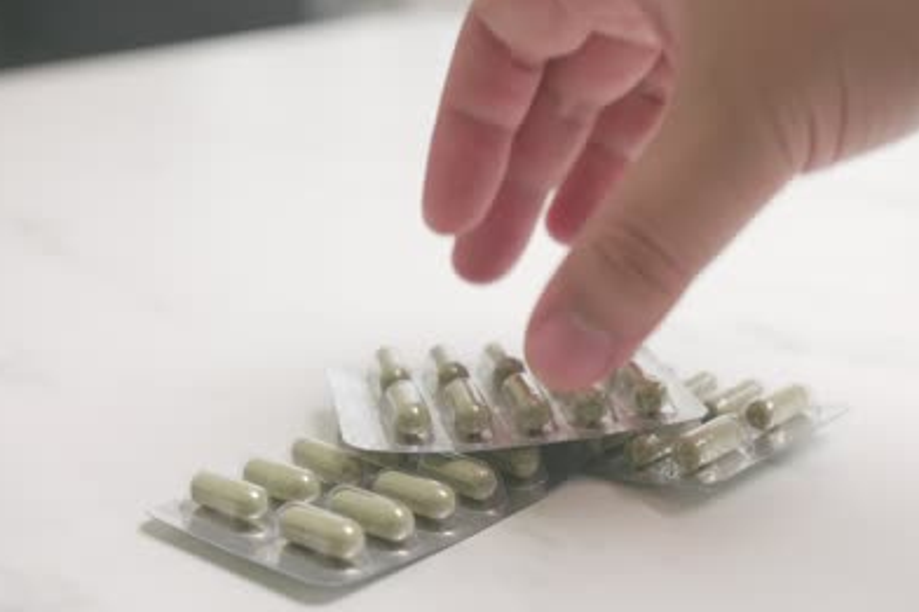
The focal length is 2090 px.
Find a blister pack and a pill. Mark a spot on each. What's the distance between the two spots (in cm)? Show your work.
Blister pack: at (357, 510), depth: about 41.4 cm
Pill: at (322, 531), depth: about 40.2 cm
Gap in the image plane: about 0.6 cm
Depth gap = 41.4 - 40.2 = 1.2 cm
Distance = sqrt(gap in the image plane^2 + depth gap^2) = sqrt(0.6^2 + 1.2^2) = 1.3 cm
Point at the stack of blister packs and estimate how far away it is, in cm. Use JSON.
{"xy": [474, 458], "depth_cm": 44.1}
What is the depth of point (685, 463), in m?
0.441
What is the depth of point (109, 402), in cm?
48.5
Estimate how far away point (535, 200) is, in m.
0.548
